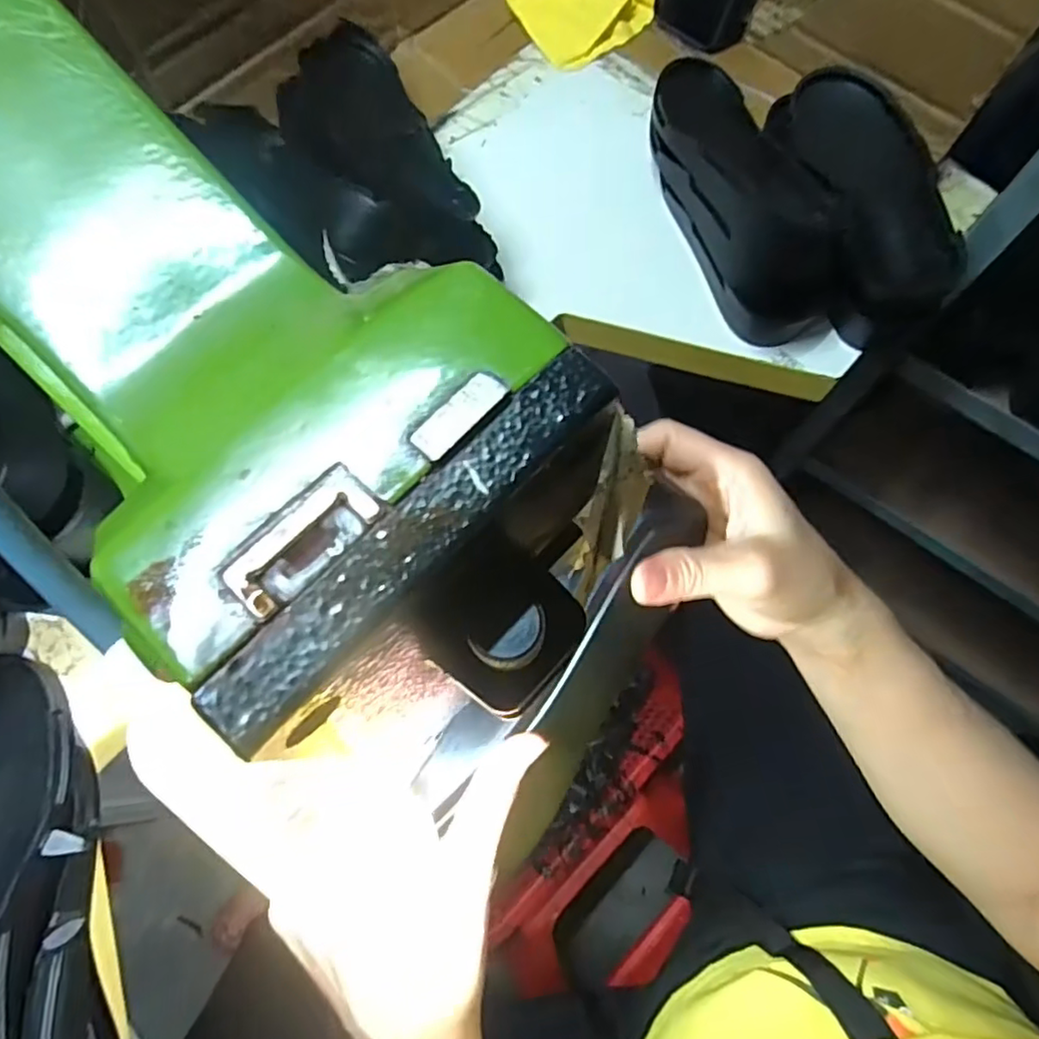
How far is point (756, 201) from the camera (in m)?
0.475
